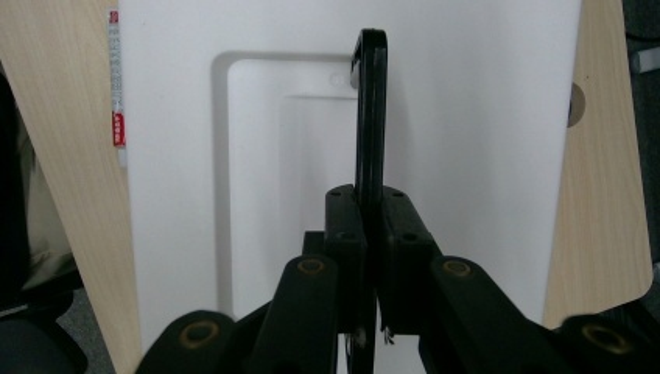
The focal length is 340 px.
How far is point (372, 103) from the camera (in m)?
0.087
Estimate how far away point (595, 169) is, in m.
0.384
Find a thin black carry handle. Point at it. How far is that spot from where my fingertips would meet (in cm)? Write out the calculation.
Where the fingertips would meet: at (356, 206), depth ≈ 11.2 cm
Thin black carry handle: at (369, 55), depth ≈ 8.4 cm
Ahead = object depth - fingertip depth = 8.4 - 11.2 = -2.8 cm
Right of the fingertips ≈ 0.1 cm
Down from the fingertips ≈ -3.9 cm
Straight-line distance = √(ahead² + right² + down²) = √((-2.8)² + 0.1² + (-3.9)²) = 4.8 cm
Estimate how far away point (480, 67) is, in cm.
15.7
